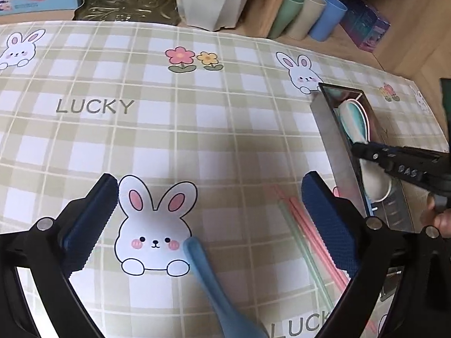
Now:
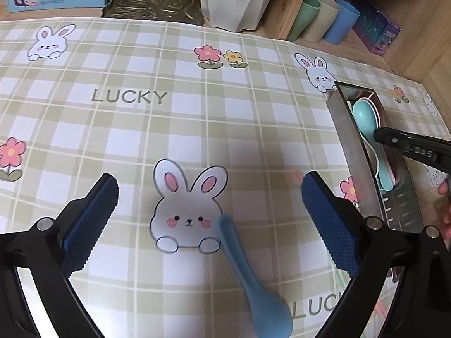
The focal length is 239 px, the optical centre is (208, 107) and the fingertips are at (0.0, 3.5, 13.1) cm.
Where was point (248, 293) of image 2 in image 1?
[221, 316]
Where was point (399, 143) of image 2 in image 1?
[381, 161]
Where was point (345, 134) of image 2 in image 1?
[330, 140]
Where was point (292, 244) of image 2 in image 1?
[268, 264]
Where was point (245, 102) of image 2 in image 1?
[219, 109]
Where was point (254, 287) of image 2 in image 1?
[227, 310]
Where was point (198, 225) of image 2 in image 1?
[165, 246]
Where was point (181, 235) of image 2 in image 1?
[148, 257]
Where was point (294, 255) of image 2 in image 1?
[271, 275]
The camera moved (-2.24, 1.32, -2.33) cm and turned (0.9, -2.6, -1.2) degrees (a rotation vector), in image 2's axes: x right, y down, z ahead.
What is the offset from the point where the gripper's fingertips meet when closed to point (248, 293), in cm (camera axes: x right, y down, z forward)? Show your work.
In image 1: (221, 316)
Lens distortion: too large to triangulate
Depth by eye ≈ 16.0 cm
Right of the camera ≈ 3.6 cm
Down from the camera ≈ 16.3 cm
Offset = (right, down, depth) - fingertips = (3.6, 16.3, 16.0) - (0.0, 3.5, 13.1) = (3.6, 12.8, 2.9) cm
Is that point where the fingertips would close? no
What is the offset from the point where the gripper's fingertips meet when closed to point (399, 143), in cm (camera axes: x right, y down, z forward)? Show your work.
In image 1: (381, 161)
Lens distortion: too large to triangulate
Depth by eye ≈ 18.8 cm
Right of the camera ≈ 20.0 cm
Down from the camera ≈ 3.8 cm
Offset = (right, down, depth) - fingertips = (20.0, 3.8, 18.8) - (0.0, 3.5, 13.1) = (20.0, 0.3, 5.7) cm
Is that point where the fingertips would close? no
